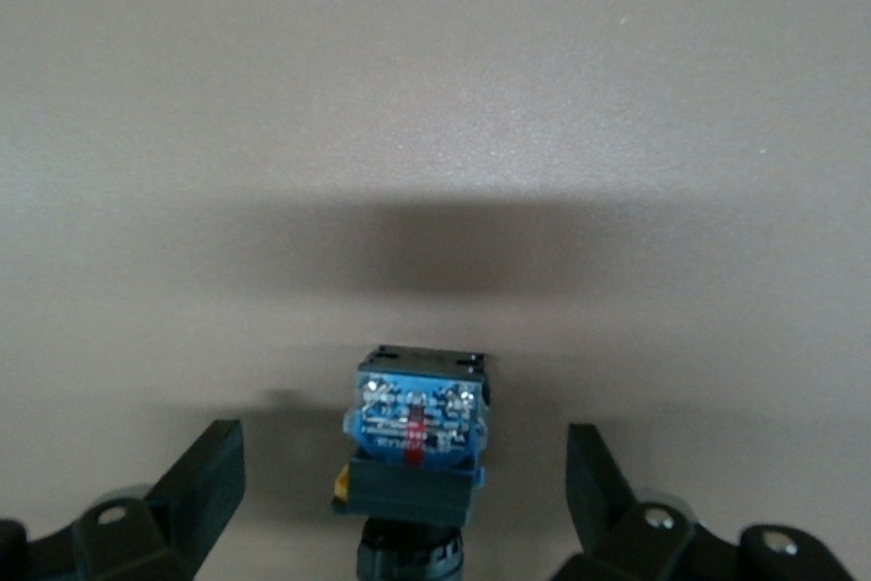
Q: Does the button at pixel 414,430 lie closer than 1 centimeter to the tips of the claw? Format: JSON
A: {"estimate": false}
